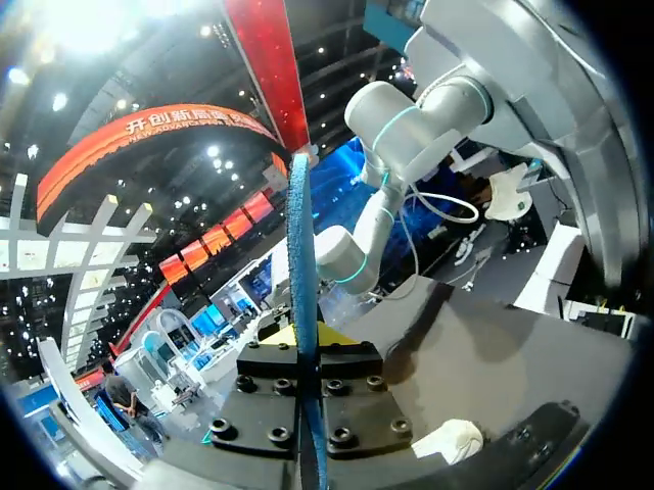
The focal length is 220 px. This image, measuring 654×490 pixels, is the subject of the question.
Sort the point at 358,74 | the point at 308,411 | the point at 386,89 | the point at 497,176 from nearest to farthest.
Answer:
the point at 308,411 < the point at 386,89 < the point at 497,176 < the point at 358,74

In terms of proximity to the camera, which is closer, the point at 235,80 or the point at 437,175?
the point at 437,175

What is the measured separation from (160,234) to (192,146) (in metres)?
3.174

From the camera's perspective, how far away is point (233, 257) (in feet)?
21.888

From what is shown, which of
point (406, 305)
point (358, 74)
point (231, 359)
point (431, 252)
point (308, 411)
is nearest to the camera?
point (308, 411)

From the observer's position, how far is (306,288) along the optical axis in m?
0.083

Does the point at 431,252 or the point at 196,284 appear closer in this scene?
the point at 431,252

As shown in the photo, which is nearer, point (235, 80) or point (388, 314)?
point (388, 314)

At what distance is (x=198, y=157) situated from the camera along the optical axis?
4.539m

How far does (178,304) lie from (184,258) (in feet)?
5.307

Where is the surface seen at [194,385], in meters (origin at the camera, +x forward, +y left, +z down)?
(3.651, 2.936, 3.325)

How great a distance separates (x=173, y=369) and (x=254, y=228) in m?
4.909

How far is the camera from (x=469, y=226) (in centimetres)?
255.3

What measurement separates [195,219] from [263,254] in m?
2.801

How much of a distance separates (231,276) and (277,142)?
438.5 centimetres

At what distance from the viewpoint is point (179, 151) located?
3.934m

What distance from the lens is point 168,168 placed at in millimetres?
4076

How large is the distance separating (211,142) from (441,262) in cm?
534.0

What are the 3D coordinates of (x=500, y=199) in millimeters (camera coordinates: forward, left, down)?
(1428, -1645, -407)

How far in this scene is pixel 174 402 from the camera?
3198 mm

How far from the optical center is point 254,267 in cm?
655.4

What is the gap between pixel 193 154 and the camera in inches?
170.31

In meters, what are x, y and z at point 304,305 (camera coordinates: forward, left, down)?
(0.083, 0.006, 0.024)
